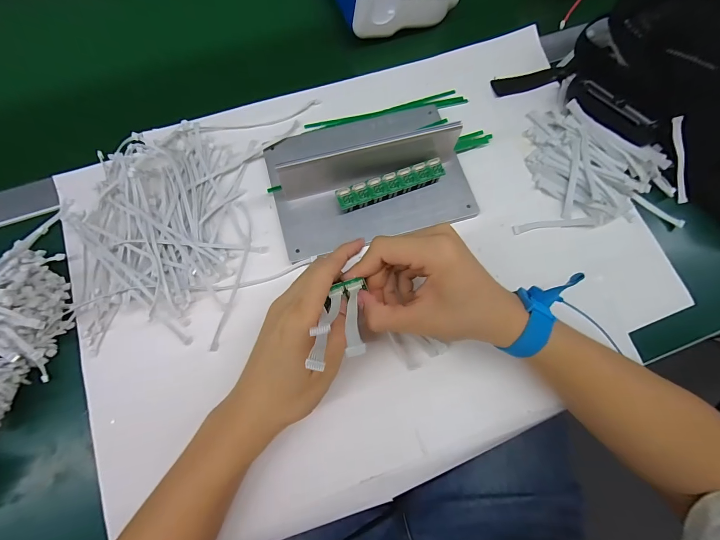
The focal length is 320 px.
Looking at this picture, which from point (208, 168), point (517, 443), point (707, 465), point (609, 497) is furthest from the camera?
point (609, 497)

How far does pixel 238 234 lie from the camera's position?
0.328 meters

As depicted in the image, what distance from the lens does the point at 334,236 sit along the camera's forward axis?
1.051 ft

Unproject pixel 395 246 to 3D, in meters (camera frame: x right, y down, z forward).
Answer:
(0.025, -0.016, 0.224)

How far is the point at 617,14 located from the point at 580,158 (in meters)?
0.174

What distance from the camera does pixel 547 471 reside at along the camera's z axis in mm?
421

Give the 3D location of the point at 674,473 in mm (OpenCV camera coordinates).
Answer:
(247, 159, 251)

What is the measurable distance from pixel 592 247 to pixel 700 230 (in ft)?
0.455

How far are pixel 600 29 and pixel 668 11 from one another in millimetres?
83

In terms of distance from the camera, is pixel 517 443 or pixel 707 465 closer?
pixel 707 465

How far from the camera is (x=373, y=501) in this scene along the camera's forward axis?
28.0 centimetres

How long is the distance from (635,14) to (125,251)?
586 mm

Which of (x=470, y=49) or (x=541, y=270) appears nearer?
(x=541, y=270)

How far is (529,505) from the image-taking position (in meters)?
0.398

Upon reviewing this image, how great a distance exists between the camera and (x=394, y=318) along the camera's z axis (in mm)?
237

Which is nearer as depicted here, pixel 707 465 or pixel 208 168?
pixel 707 465

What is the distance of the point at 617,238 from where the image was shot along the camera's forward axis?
333 millimetres

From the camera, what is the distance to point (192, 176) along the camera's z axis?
33.2 cm

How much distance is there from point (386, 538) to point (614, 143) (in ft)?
1.761

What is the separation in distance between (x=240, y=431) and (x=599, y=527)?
850mm

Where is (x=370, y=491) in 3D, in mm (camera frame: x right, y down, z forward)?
(9, 192, 278)

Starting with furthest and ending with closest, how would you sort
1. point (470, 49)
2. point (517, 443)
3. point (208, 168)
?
point (517, 443), point (470, 49), point (208, 168)

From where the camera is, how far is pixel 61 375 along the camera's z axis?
0.289 metres
